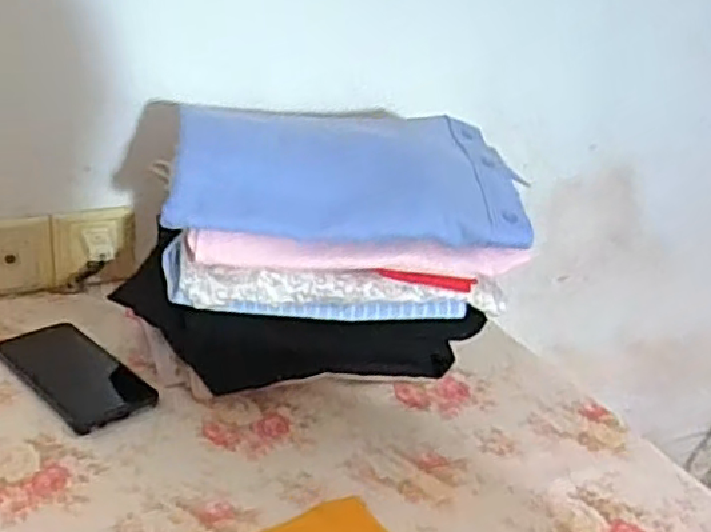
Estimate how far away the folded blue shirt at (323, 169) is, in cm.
71.5
